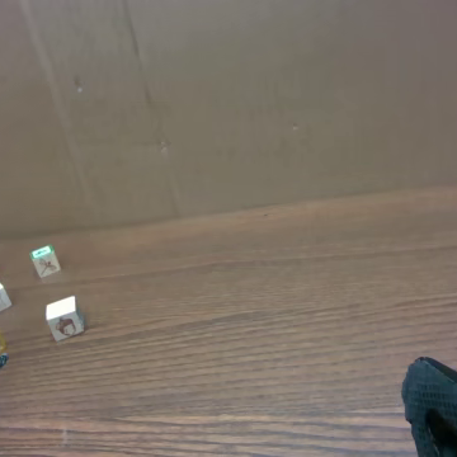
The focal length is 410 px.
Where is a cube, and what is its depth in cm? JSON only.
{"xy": [64, 316], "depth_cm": 41.7}
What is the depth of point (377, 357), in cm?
32.2
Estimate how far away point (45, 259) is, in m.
0.558
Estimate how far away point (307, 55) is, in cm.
52.4
